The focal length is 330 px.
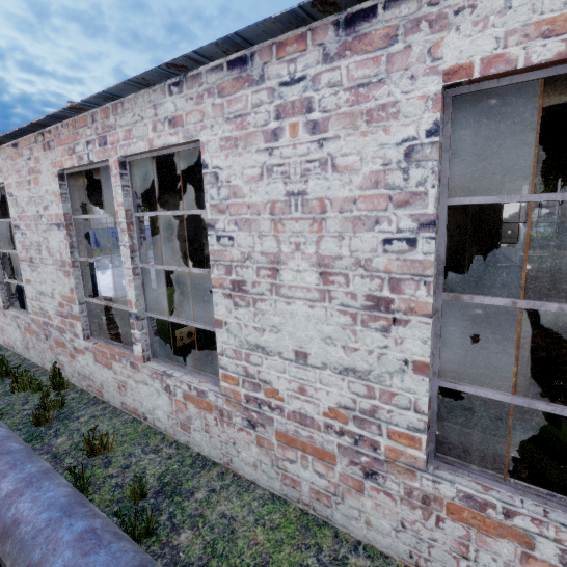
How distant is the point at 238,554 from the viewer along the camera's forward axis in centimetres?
351

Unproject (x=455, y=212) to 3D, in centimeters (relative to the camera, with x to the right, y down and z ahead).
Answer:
(546, -227, 1034)

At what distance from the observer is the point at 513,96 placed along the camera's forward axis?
3567 mm

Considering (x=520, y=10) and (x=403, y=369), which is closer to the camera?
(x=520, y=10)

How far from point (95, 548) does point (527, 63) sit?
13.8 ft

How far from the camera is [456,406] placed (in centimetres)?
548

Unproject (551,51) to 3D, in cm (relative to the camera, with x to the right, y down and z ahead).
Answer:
(164, -142, 195)

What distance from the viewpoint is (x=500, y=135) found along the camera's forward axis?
5683mm

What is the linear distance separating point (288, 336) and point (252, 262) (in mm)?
902

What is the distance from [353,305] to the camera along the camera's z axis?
3070 millimetres

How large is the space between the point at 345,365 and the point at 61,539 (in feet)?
8.15

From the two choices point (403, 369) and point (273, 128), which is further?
point (273, 128)

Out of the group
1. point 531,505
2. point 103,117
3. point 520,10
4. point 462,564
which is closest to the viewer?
point 520,10

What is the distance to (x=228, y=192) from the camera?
3675 millimetres

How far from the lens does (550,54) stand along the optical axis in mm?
1952

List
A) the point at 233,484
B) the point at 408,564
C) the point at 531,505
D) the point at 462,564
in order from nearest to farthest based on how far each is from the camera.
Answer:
the point at 531,505 → the point at 462,564 → the point at 408,564 → the point at 233,484

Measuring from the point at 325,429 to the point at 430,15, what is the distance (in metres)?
3.72

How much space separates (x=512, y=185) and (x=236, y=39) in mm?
22576

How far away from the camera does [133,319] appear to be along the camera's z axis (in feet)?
17.5

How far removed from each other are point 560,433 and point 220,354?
376 centimetres

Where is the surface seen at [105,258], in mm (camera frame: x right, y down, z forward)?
(-15431, -2260, 29213)

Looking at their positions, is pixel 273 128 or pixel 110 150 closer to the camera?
pixel 273 128

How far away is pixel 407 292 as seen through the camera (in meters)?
2.76
